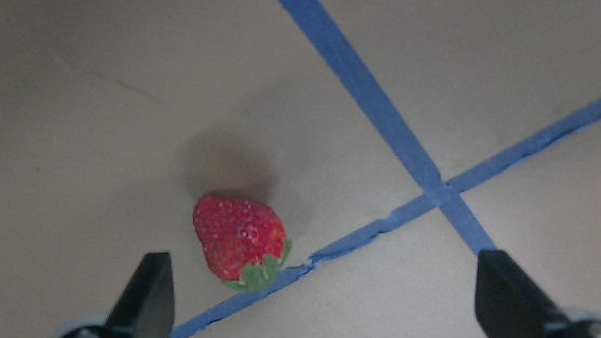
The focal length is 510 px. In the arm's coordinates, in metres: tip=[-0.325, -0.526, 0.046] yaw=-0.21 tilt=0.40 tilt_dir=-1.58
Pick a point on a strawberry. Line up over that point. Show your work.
Strawberry: pixel (242, 234)
Where the gripper would land: (308, 179)
Offset right in the image ~ -0.026 m
Offset up in the image ~ -0.004 m
Image right, in the arm's axes = (cos(yaw), sin(yaw)) = (cos(-0.21), sin(-0.21)) = (0.978, -0.208)
Image up, in the arm's axes = (-sin(yaw), cos(yaw)) = (0.208, 0.978)
Move = offset right * image right + offset up * image up = -0.026 * (0.978, -0.208) + (-0.004) * (0.208, 0.978) = (-0.026, 0.001) m
New position = tip + move = (-0.325, -0.526) + (-0.026, 0.001) = (-0.351, -0.525) m
Distance to move = sqrt((-0.026)**2 + 0.001**2) = 0.026 m
Lined up to begin with (within 0.02 m)? 0.026 >= 0.02, so no
